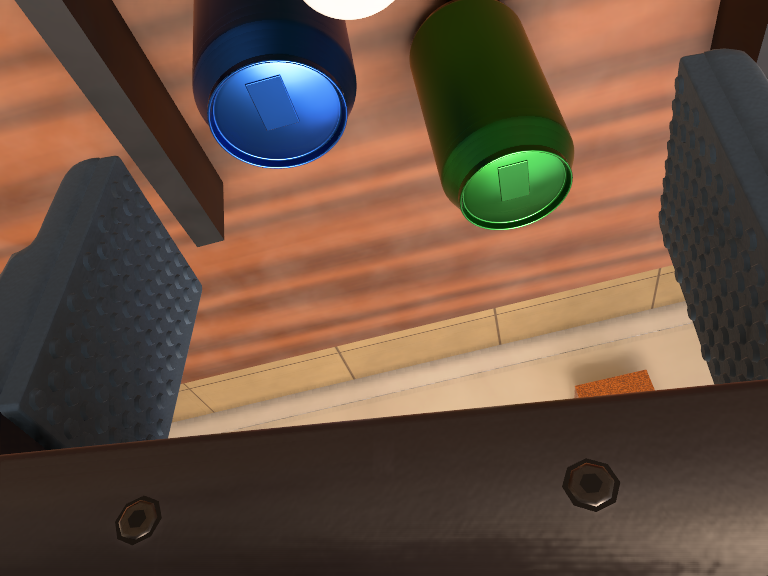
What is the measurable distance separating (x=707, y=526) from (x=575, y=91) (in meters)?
0.42

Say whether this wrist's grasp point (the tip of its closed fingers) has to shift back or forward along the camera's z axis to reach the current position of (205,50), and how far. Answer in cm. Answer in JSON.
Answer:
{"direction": "forward", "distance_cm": 13.2}

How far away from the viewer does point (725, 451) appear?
6.0 centimetres

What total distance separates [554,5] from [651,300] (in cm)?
196.9

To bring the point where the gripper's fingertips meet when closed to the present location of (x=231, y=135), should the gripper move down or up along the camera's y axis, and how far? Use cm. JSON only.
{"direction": "up", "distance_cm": 4.3}

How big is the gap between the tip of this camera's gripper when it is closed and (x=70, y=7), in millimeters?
244

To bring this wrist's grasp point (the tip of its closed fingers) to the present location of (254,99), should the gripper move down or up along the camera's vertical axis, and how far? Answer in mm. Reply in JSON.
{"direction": "up", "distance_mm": 54}

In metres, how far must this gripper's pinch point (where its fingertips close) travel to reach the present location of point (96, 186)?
0.05

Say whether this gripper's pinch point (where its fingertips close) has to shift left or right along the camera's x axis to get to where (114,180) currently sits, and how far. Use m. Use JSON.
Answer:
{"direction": "left", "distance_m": 0.050}

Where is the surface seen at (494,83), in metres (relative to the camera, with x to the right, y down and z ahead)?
(0.052, -0.096, 0.326)

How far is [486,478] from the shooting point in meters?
0.06

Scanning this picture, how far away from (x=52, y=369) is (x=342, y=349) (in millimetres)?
2077

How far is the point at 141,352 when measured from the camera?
0.12 metres

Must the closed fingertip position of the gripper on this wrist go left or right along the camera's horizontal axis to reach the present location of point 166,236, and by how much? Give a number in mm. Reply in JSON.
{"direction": "left", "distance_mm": 46}

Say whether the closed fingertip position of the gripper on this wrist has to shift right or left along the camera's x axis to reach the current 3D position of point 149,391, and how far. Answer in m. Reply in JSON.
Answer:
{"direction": "left", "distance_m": 0.045}

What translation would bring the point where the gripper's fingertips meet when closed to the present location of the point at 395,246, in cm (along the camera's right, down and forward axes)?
(0.6, -1.4, 41.8)

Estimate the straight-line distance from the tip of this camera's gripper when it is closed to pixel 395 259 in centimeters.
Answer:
43.2

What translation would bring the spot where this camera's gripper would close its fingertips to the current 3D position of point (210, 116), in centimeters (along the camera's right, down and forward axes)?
(-7.0, -4.8, 13.7)

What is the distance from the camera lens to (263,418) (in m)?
2.33

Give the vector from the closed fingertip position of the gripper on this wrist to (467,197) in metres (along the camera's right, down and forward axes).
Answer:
(0.037, -0.025, 0.202)
